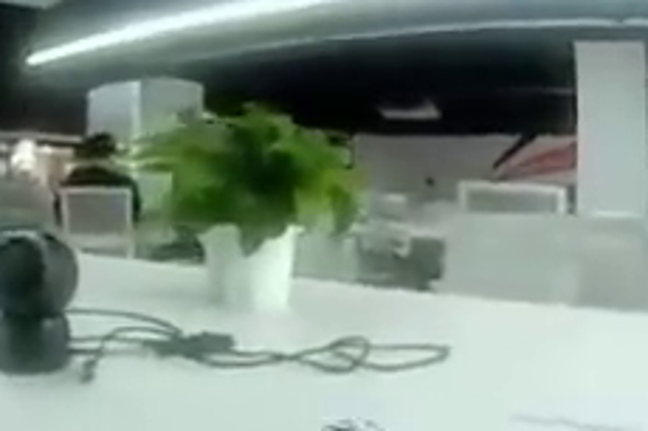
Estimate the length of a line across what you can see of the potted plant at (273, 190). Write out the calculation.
Real size ≈ 26.9 cm
Edges: (194, 233), (349, 151)
Size in the image = √((349 - 194)² + (233 - 151)²) = 175 px
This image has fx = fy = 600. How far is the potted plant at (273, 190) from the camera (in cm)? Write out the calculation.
Depth = focal length × real size / size in the image = 600 × 26.9 / 175 = 92.2 cm
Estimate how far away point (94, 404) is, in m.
0.482
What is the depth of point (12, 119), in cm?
517.0
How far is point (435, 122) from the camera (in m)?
4.919
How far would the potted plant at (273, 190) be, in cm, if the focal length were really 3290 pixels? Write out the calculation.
Depth = focal length × real size / size in the image = 3290 × 26.9 / 175 = 505.7 cm
